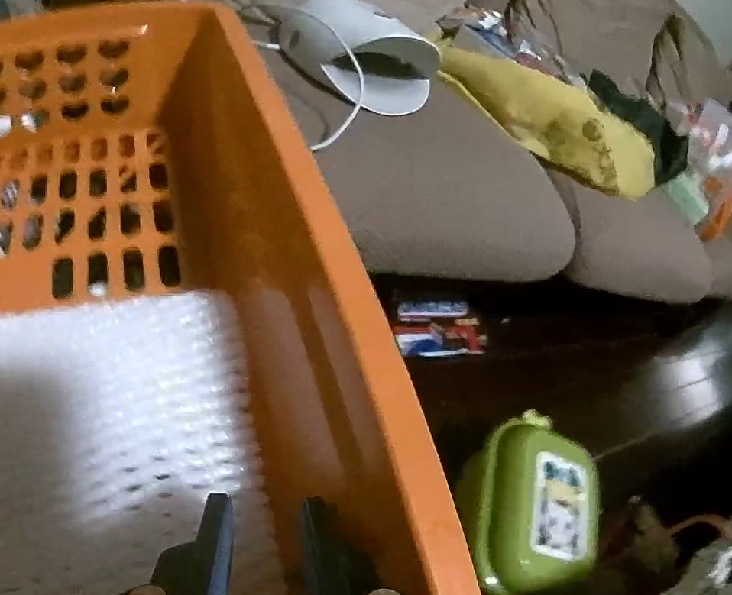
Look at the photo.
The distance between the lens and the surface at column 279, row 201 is 146 mm.
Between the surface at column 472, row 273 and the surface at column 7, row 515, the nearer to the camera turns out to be the surface at column 7, row 515.
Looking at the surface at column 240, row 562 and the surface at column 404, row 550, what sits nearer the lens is the surface at column 404, row 550.
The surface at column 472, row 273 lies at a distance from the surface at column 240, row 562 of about 496 mm.
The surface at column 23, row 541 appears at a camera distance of 95 mm.
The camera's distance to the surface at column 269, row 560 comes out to 125 mm.
